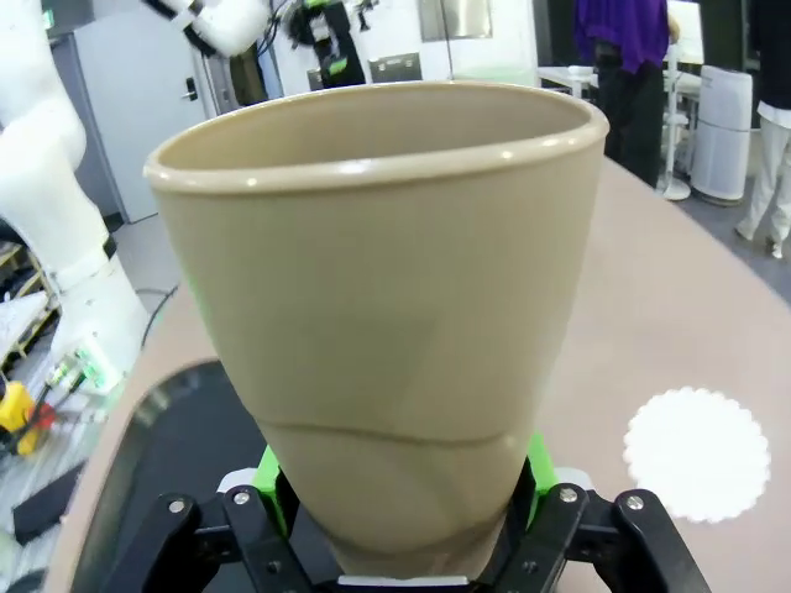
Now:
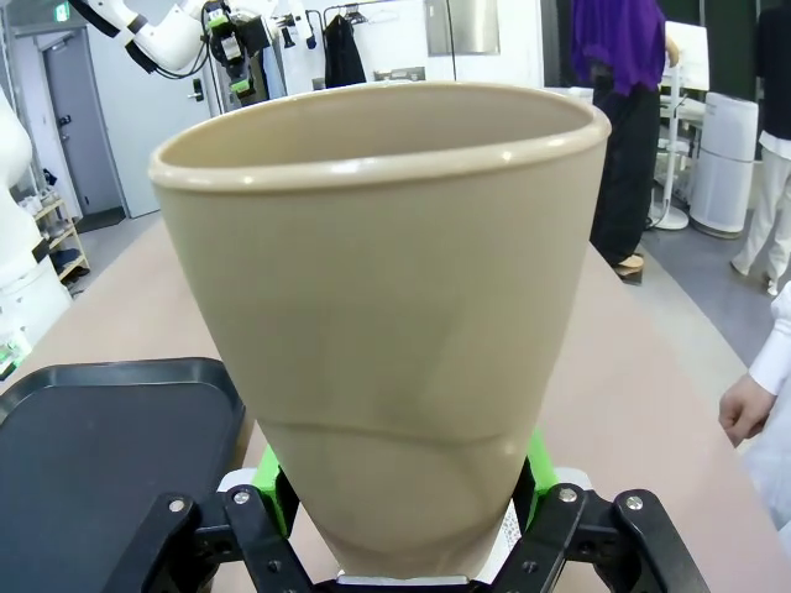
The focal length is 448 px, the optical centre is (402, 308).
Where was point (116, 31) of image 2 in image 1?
[174, 14]
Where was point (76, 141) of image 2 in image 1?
hidden
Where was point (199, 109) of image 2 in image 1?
[193, 108]
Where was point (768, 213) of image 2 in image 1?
[769, 179]
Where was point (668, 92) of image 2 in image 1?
[666, 67]
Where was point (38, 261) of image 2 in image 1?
[109, 257]
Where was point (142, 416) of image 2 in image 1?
hidden
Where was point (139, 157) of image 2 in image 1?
[136, 160]
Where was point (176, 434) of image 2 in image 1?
hidden
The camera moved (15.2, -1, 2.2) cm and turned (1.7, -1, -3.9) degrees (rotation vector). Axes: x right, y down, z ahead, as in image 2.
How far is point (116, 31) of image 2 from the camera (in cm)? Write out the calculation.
Same point in image 1: (174, 14)
Lens distortion: too large to triangulate
Estimated depth: about 52.0 cm
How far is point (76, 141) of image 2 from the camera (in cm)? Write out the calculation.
Same point in image 1: hidden, so can't triangulate
Estimated depth: about 331.7 cm
